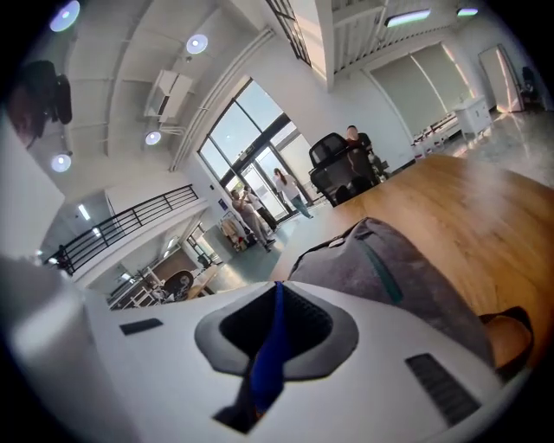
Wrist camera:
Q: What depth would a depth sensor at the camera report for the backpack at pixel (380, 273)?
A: The depth is 0.4 feet.
